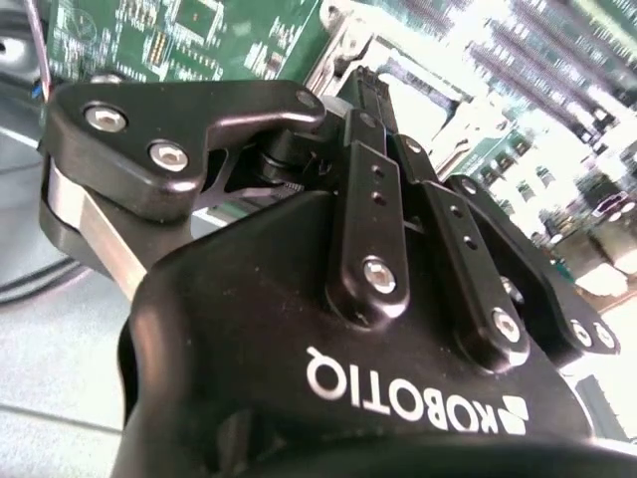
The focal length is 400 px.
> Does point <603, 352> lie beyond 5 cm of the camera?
Yes.
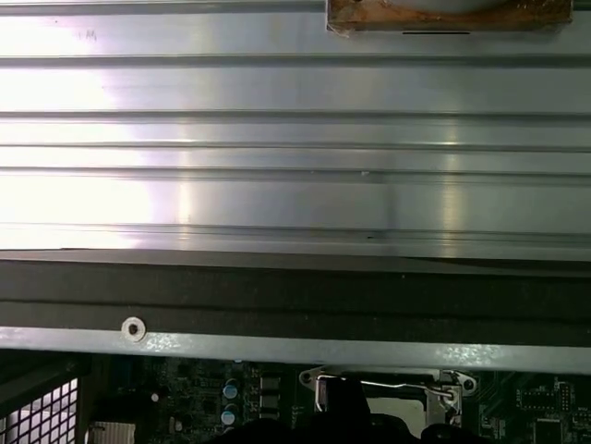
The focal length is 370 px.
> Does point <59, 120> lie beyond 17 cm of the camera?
Yes.
